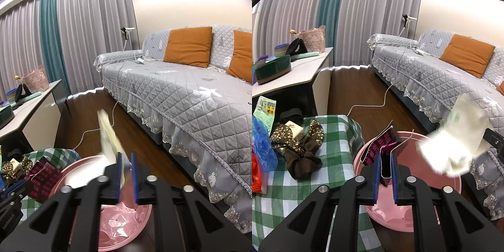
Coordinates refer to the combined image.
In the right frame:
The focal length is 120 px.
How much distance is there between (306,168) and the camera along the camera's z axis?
0.150 metres

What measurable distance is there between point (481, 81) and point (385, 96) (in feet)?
2.629

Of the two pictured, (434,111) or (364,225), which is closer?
(364,225)

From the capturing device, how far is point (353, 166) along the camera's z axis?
0.647 feet

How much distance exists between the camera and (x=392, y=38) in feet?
4.229

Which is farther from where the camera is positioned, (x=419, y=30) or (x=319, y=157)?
(x=419, y=30)

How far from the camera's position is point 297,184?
0.149 m

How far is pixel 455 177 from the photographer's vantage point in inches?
8.78

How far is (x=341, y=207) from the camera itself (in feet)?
0.165

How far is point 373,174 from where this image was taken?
0.087 m

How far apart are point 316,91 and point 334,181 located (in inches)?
9.41

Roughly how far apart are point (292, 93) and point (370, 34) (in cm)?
198.0

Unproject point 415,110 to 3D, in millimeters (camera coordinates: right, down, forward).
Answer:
(241, -103, 745)

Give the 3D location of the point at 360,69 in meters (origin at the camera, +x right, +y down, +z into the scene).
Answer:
(-0.286, -0.883, 1.714)

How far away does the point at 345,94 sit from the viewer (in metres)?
1.019

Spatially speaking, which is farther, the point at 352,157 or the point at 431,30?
the point at 431,30

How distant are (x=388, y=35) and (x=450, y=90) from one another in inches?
53.79
